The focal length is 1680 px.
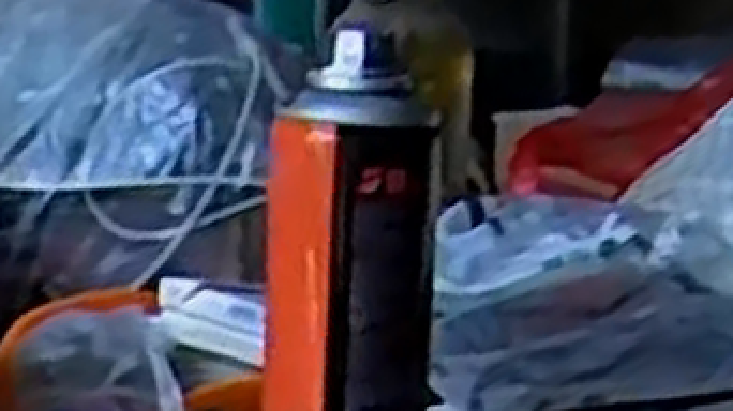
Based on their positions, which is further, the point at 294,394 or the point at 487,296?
the point at 487,296

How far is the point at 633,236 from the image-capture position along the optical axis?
2.223 ft

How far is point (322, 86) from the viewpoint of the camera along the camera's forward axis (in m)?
0.51

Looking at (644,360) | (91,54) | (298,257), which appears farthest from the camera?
(91,54)

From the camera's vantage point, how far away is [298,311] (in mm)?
517

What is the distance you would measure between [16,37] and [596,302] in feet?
1.05

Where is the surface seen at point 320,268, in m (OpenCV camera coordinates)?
(-0.014, 0.019, 0.509)

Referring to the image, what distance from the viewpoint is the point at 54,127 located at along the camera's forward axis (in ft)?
2.57

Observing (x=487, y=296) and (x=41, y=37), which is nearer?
(x=487, y=296)

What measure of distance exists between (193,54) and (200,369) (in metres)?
0.16

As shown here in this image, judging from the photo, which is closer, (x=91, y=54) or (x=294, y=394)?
(x=294, y=394)

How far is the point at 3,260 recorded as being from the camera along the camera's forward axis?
776mm

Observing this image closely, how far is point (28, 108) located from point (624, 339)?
0.32 meters

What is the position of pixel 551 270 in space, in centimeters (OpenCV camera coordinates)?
(7.5, 2.6, 67.5)

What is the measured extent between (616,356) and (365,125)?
0.19m

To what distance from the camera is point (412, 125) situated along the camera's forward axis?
498 mm

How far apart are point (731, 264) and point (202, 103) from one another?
0.25 meters

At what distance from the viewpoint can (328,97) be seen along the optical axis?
506mm

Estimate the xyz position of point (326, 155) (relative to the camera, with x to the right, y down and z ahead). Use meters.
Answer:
(-0.012, -0.015, 0.502)

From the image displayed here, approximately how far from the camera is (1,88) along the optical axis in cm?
82.6

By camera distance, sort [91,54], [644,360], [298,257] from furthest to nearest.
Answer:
[91,54] → [644,360] → [298,257]

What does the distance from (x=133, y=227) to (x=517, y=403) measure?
236 millimetres

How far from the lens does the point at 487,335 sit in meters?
0.67
